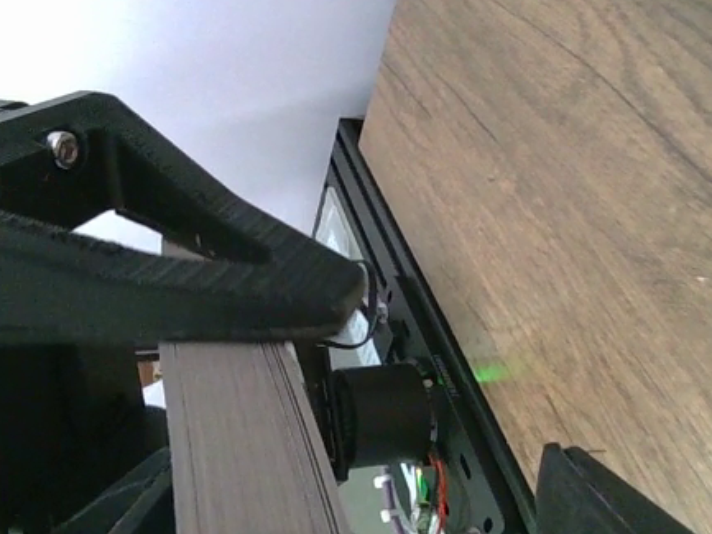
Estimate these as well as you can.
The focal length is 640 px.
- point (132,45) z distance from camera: 51.8 cm
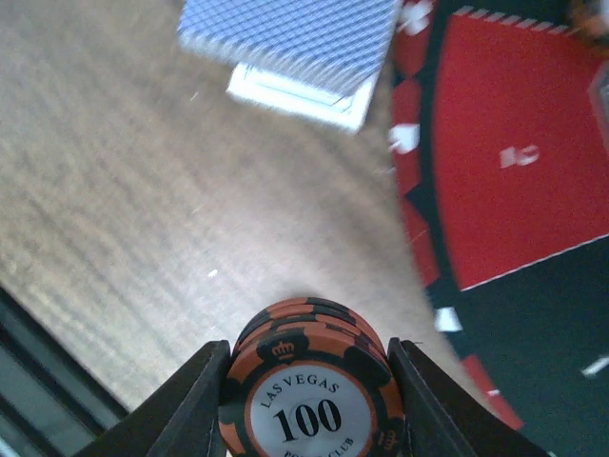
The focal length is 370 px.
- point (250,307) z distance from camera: 19.8 cm
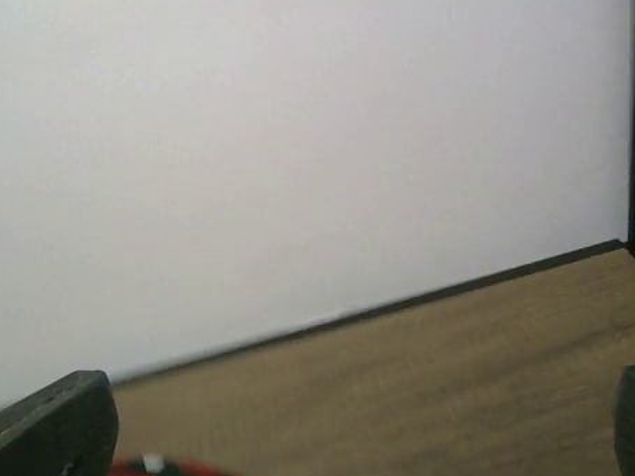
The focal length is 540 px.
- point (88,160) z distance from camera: 41.3 cm
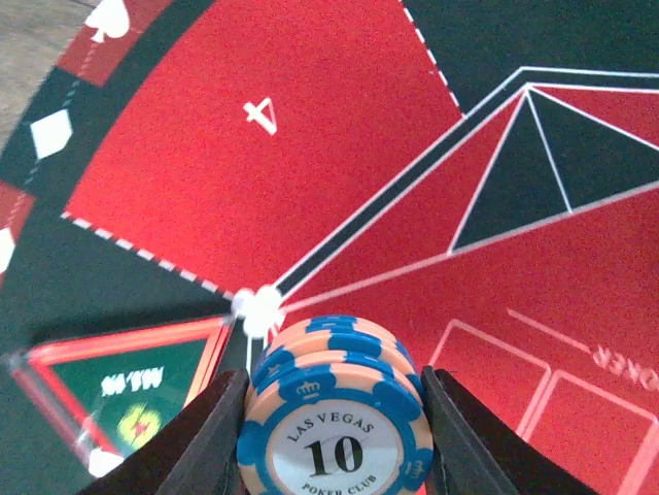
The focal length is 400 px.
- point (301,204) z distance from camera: 12.7 cm
